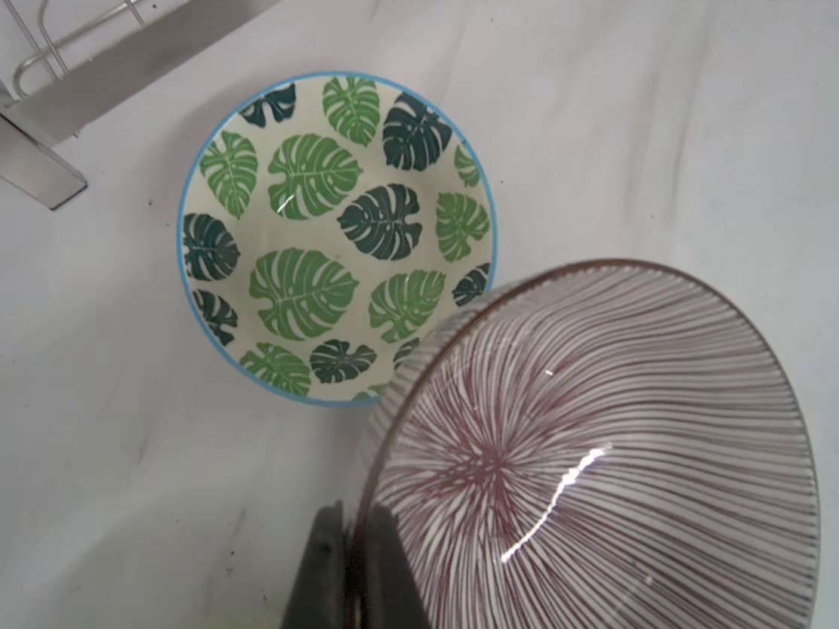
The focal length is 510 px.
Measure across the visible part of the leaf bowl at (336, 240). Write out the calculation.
Physical size ~ 12.3 cm
Edges: (211, 342), (448, 118)
Apparent size = sqrt((448 - 211)**2 + (342 - 118)**2) = 326 px
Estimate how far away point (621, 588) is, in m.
0.134
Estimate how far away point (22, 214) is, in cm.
24.9
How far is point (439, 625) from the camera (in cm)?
12.1
